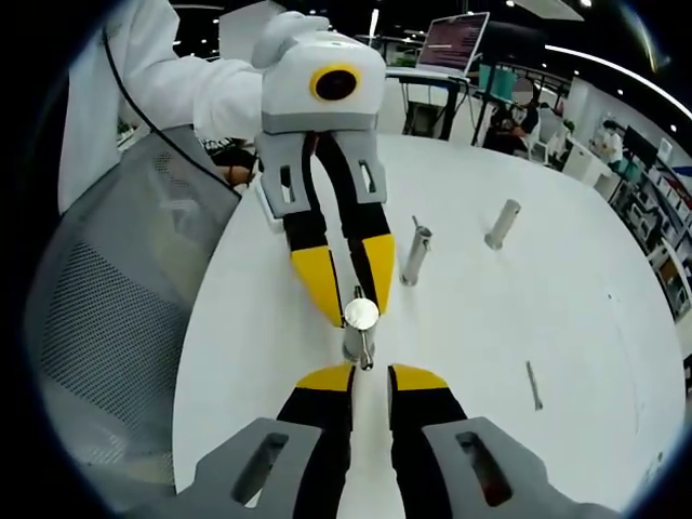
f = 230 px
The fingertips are 0.043 metres off the table.
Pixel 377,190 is 0.100 metres above the table.
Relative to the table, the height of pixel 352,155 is 0.116 metres.
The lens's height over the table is 0.179 metres.
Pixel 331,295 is 0.075 metres above the table.
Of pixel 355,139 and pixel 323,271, pixel 323,271 is lower.
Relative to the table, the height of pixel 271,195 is 0.110 metres.
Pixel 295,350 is 0.000 metres above the table.
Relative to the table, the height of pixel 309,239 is 0.093 metres.
